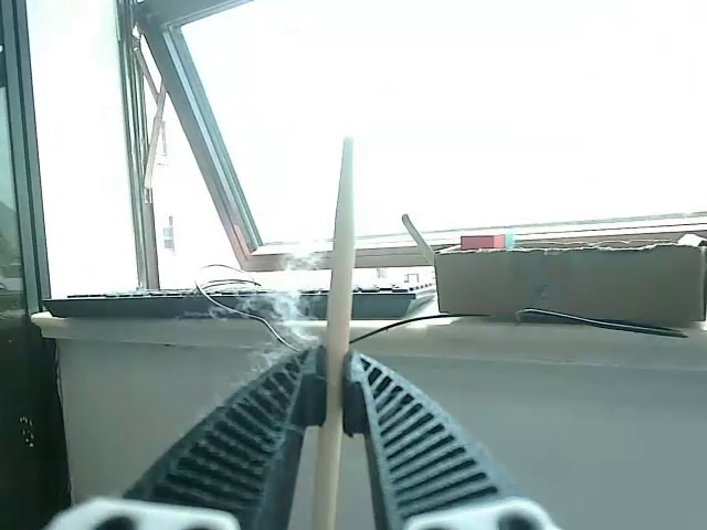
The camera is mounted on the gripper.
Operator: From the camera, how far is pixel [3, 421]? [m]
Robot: 0.633
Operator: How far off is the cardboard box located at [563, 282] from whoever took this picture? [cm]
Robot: 37.6
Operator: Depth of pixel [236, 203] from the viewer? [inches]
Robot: 37.3
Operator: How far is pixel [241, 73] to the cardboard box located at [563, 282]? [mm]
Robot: 714
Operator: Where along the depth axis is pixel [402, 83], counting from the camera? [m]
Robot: 0.784
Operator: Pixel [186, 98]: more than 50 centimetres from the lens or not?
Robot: yep
